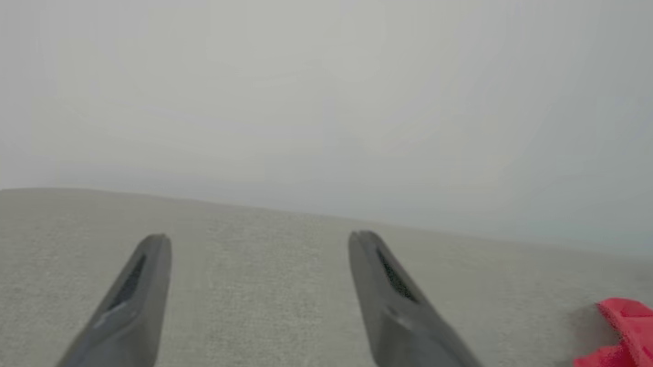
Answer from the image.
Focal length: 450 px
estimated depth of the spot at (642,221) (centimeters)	69.2
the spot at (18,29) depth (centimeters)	43.8
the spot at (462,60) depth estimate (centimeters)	52.2
